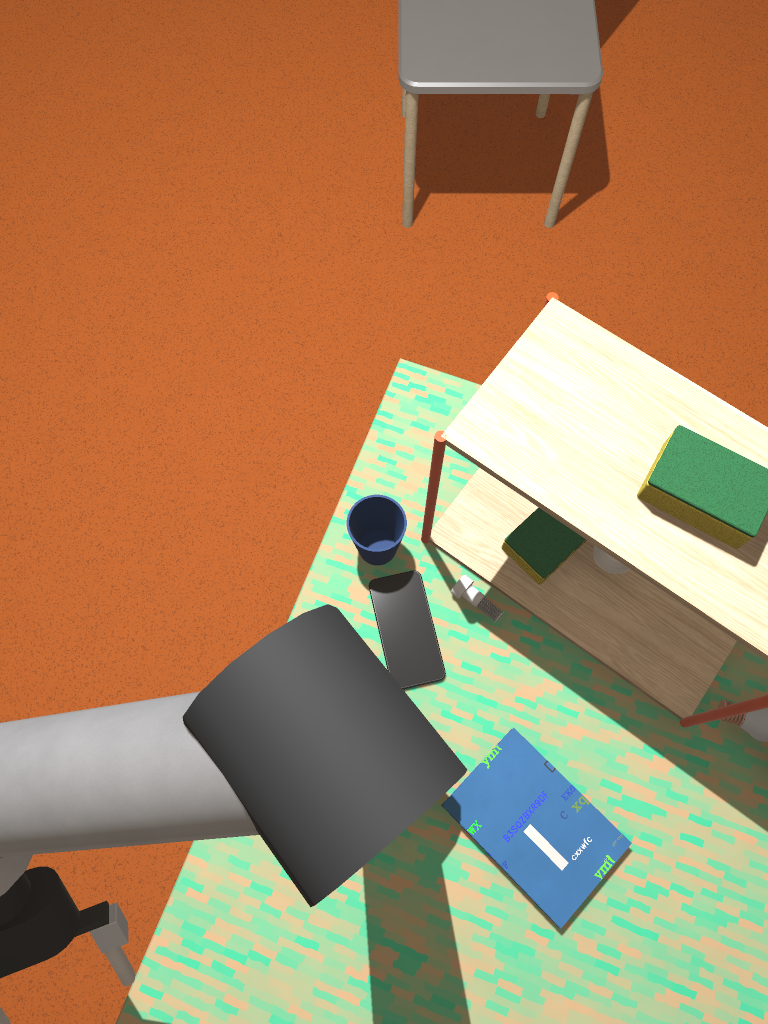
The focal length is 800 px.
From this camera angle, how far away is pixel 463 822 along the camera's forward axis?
0.943m

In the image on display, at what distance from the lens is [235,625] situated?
1770 millimetres

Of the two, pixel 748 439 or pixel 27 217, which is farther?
pixel 27 217

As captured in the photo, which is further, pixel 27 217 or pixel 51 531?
pixel 27 217

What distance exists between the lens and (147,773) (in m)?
0.425

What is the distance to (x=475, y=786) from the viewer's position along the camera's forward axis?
0.957 meters

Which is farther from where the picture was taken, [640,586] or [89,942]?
[89,942]

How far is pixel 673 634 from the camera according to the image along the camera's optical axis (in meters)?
1.026

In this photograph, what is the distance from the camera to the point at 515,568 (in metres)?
1.057

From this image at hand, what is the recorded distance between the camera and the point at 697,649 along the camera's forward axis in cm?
102.0

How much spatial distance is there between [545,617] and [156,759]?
27.29 inches

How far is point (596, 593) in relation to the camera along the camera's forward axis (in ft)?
3.429

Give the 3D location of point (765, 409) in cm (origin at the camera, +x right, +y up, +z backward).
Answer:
(93.1, 25.0, -194.7)

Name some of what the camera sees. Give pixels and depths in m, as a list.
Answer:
- bulb [750, 721]: 0.966 m
- cup [376, 528]: 1.080 m

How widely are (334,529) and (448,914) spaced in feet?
1.619

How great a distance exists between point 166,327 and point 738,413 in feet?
5.198

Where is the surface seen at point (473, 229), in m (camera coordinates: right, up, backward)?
(0.239, 0.755, -2.131)

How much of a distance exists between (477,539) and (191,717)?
2.295 ft
